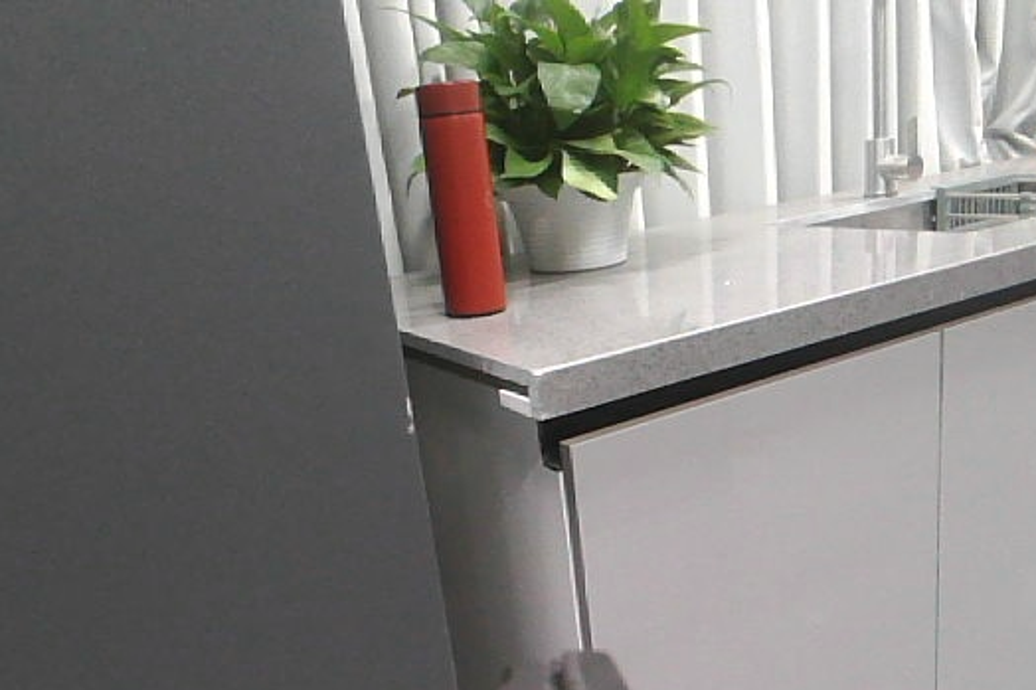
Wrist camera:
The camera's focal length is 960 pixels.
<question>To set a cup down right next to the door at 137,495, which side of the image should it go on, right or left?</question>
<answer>Left</answer>
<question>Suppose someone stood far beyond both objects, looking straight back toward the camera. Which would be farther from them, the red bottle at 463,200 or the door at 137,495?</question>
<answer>The door</answer>
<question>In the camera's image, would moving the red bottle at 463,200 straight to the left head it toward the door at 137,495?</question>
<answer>Yes</answer>
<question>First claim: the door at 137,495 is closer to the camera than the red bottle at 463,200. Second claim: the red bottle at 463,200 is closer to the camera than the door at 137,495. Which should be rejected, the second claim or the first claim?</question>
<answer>The second claim</answer>
